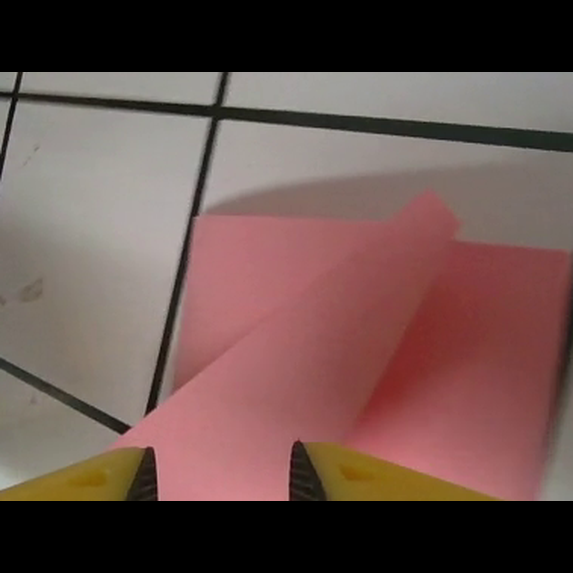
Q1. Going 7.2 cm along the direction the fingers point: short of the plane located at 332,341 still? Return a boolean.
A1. False

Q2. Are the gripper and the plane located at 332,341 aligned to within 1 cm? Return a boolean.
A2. False

